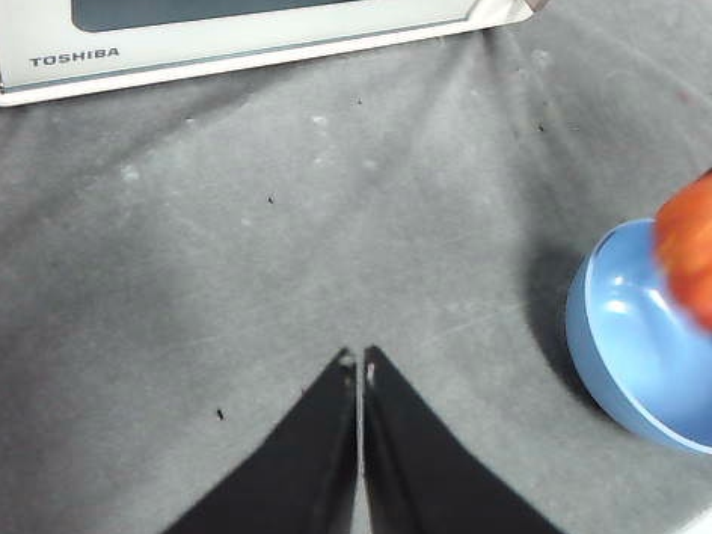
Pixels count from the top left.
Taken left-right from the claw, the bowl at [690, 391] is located 7.9 inches to the right.
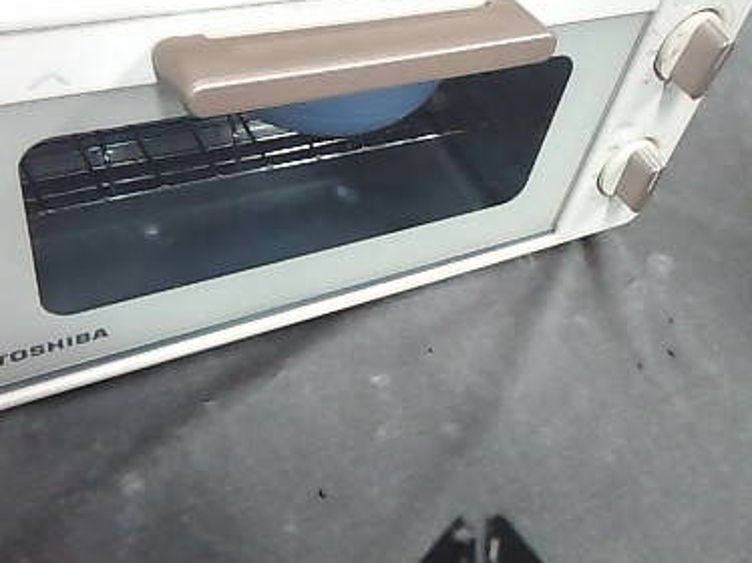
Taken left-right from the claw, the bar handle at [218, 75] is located 3.0 inches to the left.
